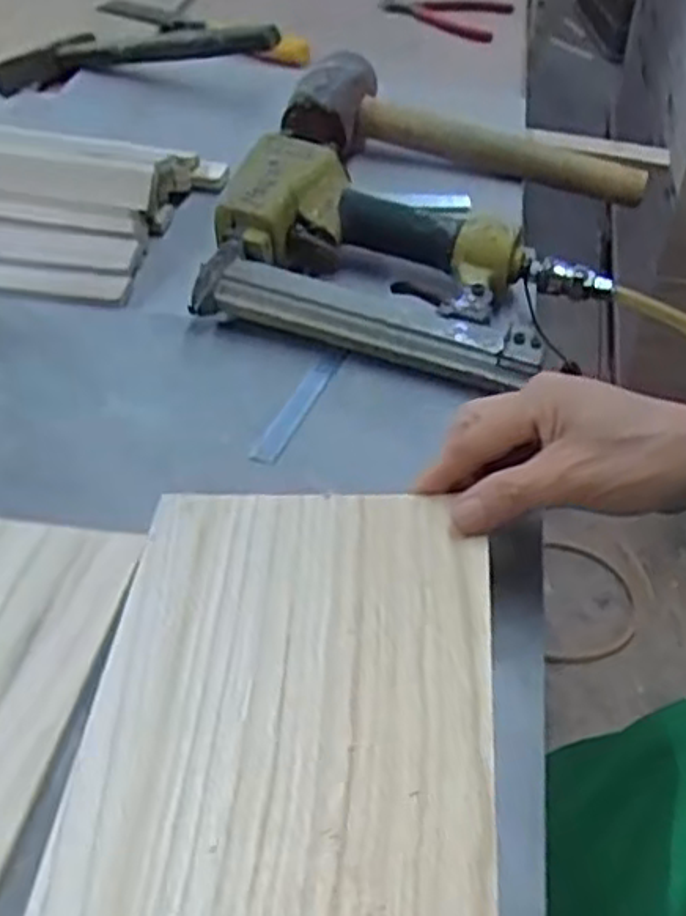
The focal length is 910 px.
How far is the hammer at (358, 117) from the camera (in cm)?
75.4
